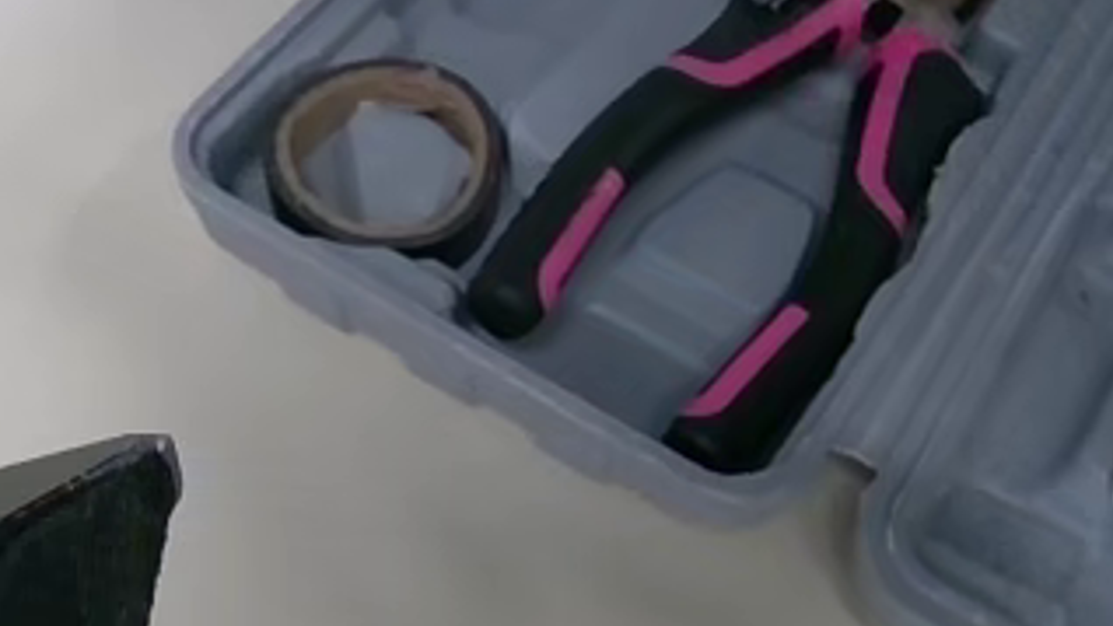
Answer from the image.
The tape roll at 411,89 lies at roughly 24.9 cm from the camera.
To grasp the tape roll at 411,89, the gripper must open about 4.1 cm.
